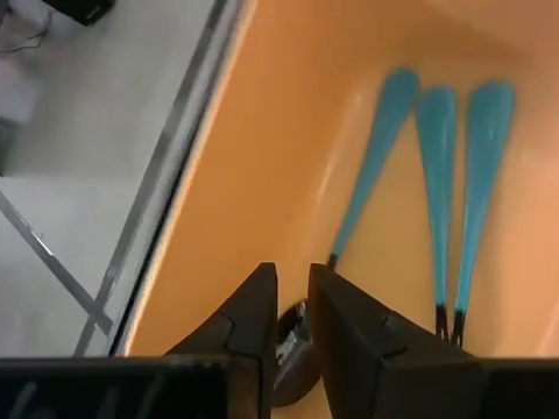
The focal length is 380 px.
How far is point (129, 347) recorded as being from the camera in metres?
0.145

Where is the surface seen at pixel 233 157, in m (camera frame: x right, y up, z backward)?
(-0.019, 0.021, -0.156)

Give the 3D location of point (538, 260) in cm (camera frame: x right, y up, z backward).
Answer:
(9.9, -1.9, -14.9)

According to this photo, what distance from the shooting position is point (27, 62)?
2309 millimetres

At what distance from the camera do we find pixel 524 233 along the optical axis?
15.3 cm

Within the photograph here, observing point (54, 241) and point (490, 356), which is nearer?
point (490, 356)

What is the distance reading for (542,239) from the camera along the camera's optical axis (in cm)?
15.0

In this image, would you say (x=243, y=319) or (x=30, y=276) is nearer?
(x=243, y=319)

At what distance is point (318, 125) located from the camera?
18.7 centimetres

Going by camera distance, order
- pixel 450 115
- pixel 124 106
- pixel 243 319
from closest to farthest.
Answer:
1. pixel 243 319
2. pixel 450 115
3. pixel 124 106

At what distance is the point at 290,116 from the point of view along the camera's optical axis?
0.172 meters

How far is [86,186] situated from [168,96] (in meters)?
0.629

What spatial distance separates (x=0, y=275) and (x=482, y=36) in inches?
102.56

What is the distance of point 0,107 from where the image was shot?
94.67 inches

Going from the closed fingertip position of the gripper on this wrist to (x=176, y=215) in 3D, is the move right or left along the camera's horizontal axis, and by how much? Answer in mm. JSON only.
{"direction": "left", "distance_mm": 44}

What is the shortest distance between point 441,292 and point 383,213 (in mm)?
43

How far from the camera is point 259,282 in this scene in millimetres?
89

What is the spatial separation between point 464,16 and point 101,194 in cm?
178.6

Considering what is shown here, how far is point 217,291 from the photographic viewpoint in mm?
170

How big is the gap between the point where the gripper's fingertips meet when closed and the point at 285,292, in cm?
9.1

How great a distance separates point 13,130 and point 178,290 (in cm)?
272.1

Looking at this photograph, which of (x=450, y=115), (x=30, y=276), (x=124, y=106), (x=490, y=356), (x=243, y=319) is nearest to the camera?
(x=243, y=319)

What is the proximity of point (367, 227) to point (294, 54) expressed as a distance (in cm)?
8.6

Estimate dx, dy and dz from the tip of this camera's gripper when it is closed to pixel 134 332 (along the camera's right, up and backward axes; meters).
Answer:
(-0.061, -0.028, -0.035)

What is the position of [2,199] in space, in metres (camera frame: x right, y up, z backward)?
(-1.697, 0.061, -2.199)

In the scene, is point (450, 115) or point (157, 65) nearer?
point (450, 115)

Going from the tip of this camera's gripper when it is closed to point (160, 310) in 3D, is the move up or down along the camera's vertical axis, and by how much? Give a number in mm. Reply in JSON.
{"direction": "down", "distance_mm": 21}
